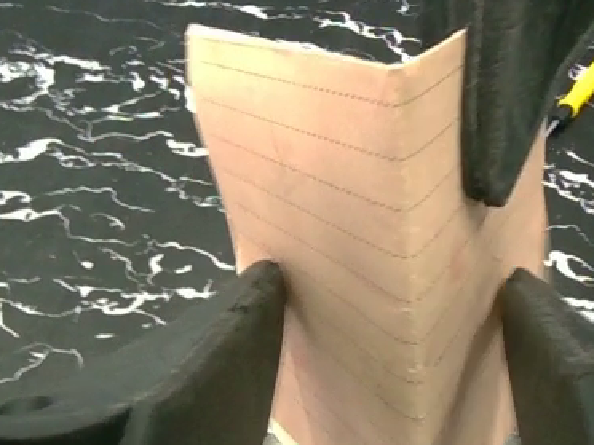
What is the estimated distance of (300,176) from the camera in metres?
0.123

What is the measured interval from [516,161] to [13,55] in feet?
2.023

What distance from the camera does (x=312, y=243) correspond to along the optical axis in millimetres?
129

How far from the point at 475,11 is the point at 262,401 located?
0.081 metres

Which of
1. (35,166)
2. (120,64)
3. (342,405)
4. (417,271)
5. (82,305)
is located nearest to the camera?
(417,271)

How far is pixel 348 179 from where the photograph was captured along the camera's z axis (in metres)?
0.112

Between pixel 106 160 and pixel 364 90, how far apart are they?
0.502 m

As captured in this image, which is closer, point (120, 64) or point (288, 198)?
point (288, 198)

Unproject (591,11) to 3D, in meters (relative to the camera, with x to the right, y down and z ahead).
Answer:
(0.055, -0.040, 0.121)

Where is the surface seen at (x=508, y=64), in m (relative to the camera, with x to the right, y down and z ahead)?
(0.033, -0.025, 0.103)

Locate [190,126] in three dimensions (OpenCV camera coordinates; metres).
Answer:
(-0.086, -0.081, 0.596)

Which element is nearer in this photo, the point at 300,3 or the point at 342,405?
the point at 342,405

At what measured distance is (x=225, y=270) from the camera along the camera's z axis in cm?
51.8

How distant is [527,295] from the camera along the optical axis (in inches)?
4.81

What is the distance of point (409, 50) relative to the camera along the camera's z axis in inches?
25.40

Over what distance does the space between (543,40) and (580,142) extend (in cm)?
51.2

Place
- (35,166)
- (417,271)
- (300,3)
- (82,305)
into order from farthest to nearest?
(300,3), (35,166), (82,305), (417,271)

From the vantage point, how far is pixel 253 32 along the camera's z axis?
660 mm

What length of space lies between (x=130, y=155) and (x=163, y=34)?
145 millimetres

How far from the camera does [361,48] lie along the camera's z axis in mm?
647

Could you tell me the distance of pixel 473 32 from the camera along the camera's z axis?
10.3 cm

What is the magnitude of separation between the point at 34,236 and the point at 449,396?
1.526 feet

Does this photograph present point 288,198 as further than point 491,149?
Yes
